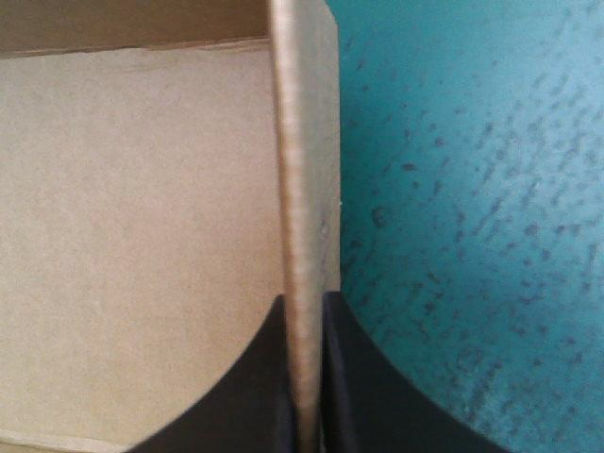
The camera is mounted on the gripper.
<question>Please estimate how far the box floor at (142,237) lies from the spot at pixel (72,349). Measure in centimeters. No need to be exact.</question>
<answer>~6cm</answer>
<question>Check whether the distance from the camera to the box floor at (142,237) exceeds 10cm.</question>
<answer>Yep</answer>
<question>please estimate depth for the spot at pixel (449,75)
Measure in centimeters. No need to be exact.</question>
<answer>~19cm</answer>
<question>What is the distance between the camera and the spot at pixel (79,159)? Measure in centimeters. No need to be exact.</question>
<answer>~19cm</answer>
<question>From where this photo was taken, how far away is the spot at pixel (100,189)? Measure in centimeters. No need to be exact.</question>
<answer>~19cm</answer>
